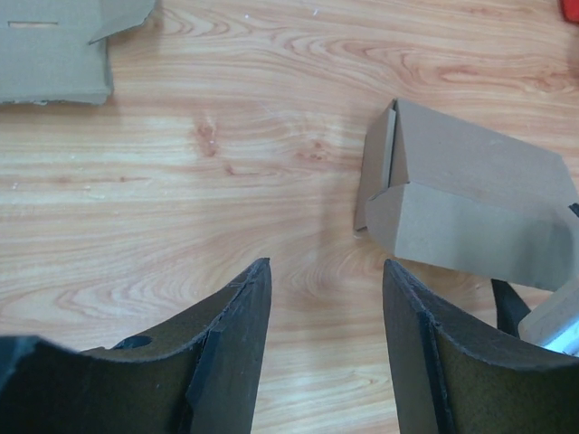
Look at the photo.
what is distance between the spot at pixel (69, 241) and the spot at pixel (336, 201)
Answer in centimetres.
19.8 cm

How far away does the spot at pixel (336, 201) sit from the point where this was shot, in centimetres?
33.0 cm

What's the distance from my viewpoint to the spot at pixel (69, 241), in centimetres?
28.0 cm

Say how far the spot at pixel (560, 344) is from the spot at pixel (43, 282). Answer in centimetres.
29.8 cm

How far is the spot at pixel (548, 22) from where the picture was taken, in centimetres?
43.2 cm

